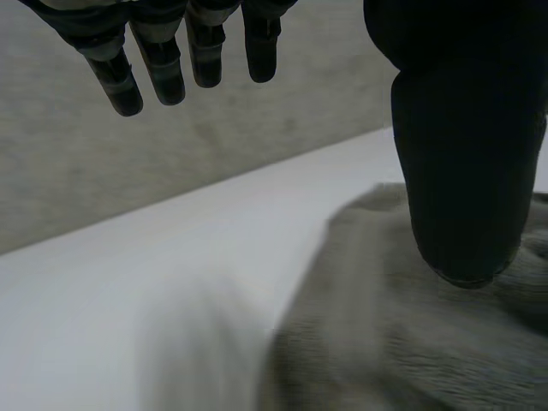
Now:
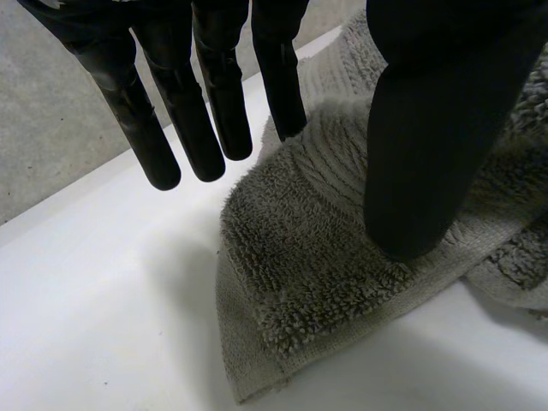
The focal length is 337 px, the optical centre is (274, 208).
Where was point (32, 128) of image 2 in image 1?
[128, 158]
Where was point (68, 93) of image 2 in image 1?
[164, 138]
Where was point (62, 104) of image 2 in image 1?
[156, 144]
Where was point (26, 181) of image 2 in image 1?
[110, 198]
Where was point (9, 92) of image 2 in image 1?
[122, 129]
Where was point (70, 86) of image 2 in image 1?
[167, 132]
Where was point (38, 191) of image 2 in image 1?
[116, 208]
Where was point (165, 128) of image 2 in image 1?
[229, 180]
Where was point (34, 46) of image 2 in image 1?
[151, 99]
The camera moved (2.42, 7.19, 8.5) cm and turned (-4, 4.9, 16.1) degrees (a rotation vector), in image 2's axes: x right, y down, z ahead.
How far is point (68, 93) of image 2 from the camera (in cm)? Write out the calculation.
Same point in image 1: (164, 138)
Lens distortion: small
Corrected for the turn = (164, 138) rotated by (4, -4.9, -16.1) degrees = (110, 150)
Disparity in y = 150 − 93 = 57 px
Pixels from centre = 150 − 208 = -58 px
Depth = (focal length × move down − pixels from centre × move ahead) / disparity = (337 × 7.19 − (-58) × 8.5) / 57 = (2423.03 − (-493)) / 57 = 2916.03 / 57 = 51.2 cm
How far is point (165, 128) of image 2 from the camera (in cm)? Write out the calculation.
Same point in image 1: (229, 180)
Lens distortion: small
Corrected for the turn = (229, 180) rotated by (4, -4.9, -16.1) degrees = (190, 174)
Disparity in y = 174 − 128 = 46 px
Pixels from centre = 174 − 208 = -34 px
Depth = (focal length × move down − pixels from centre × move ahead) / disparity = (337 × 7.19 − (-34) × 8.5) / 46 = (2423.03 − (-289)) / 46 = 2712.03 / 46 = 59.0 cm
